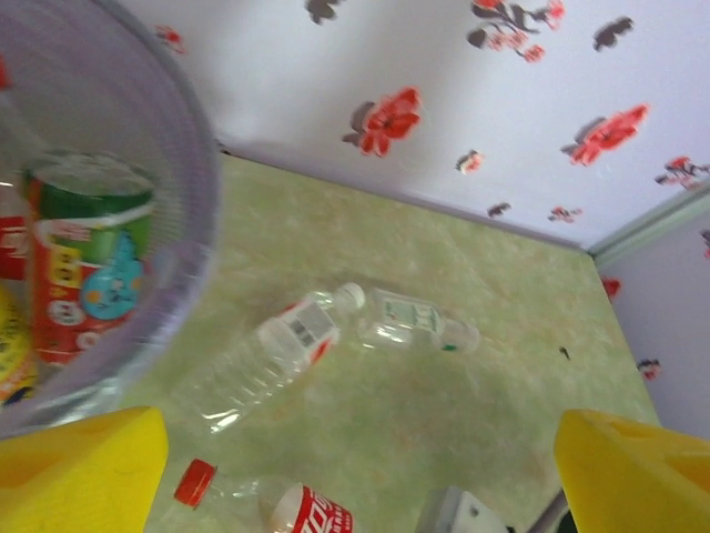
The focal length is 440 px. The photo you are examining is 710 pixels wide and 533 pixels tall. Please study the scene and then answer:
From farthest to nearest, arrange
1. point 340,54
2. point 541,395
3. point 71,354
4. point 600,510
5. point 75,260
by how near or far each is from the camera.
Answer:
point 541,395 → point 340,54 → point 71,354 → point 75,260 → point 600,510

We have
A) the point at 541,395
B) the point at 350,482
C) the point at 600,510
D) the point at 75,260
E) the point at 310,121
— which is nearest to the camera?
the point at 600,510

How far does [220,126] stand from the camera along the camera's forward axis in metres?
0.551

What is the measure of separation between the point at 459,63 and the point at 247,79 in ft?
0.816

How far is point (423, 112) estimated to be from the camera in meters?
0.567

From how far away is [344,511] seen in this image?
1.121ft

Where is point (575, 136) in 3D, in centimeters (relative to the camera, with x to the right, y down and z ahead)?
(32.2, -19.0, 63.2)

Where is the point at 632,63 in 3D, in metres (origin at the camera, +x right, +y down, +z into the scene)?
(0.346, -0.251, 0.537)

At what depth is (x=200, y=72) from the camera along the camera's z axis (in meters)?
0.485

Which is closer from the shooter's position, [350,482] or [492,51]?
[350,482]

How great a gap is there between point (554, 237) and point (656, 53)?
1.298 feet

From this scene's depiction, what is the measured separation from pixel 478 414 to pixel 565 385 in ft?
0.628

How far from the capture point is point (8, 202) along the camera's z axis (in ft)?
0.815

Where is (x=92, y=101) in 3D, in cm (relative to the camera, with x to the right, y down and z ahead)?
(-14.4, -9.0, 23.6)

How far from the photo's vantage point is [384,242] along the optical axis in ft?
2.050

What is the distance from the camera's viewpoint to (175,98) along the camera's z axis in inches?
8.36

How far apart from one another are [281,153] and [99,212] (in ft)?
1.329

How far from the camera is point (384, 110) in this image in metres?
0.558

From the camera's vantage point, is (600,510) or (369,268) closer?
(600,510)

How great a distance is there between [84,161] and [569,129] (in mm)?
614

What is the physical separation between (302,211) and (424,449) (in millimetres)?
329

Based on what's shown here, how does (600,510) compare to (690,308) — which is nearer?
(600,510)

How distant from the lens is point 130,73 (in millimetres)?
221
